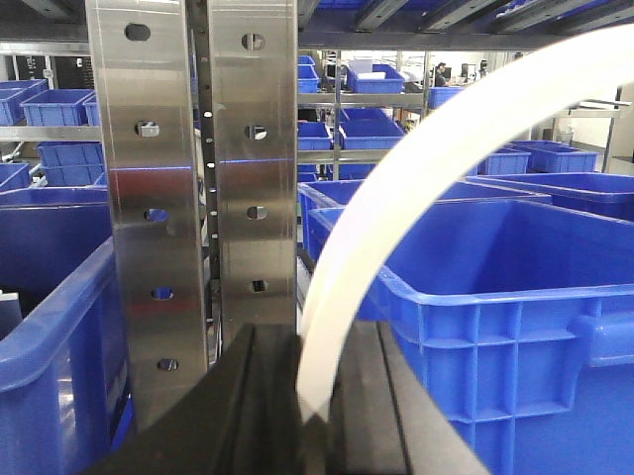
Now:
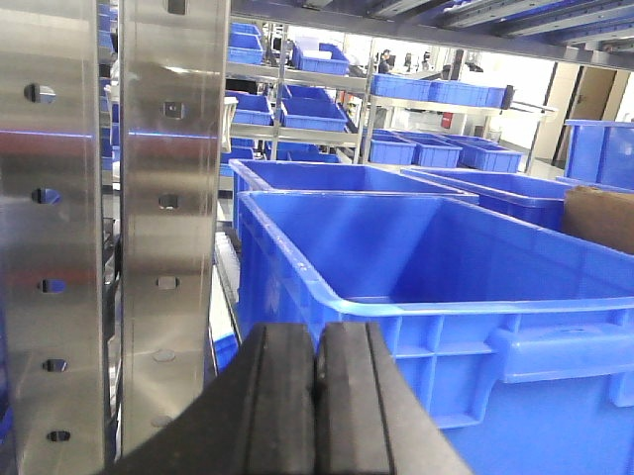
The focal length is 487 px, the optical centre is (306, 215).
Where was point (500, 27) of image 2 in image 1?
[557, 25]
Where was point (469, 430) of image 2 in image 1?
[559, 418]
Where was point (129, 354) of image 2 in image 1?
hidden
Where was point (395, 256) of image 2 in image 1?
[469, 263]
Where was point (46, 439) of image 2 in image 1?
hidden
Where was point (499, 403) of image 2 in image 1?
[590, 388]
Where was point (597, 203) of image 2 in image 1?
out of view
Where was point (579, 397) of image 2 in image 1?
out of view
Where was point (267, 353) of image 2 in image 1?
on the gripper
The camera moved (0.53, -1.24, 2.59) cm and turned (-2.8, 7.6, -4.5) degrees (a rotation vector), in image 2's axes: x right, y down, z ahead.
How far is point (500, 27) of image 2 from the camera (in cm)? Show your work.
Same point in image 1: (557, 25)
Lens distortion: small
Without the rotation = (557, 25) rotated by (2.8, -7.6, 4.5) degrees = (498, 26)
Shift in x = 498 - 500 = -2 px, too small to triangulate
Estimated depth ≈ 108.0 cm
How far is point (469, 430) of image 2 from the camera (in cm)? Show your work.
Same point in image 1: (559, 418)
Lens distortion: small
Without the rotation = (559, 418) rotated by (2.8, -7.6, 4.5) degrees = (464, 396)
Shift in y = 396 - 430 = -34 px
Pixels from centre = 396 - 215 = 181 px
Depth = (focal length × move down - pixels from centre × move ahead) / shift = (487 × (-1.24) - 181 × 2.59) / (-34) = (-603.88 - 468.79) / (-34) = -1072.67 / (-34) = 31.5 cm
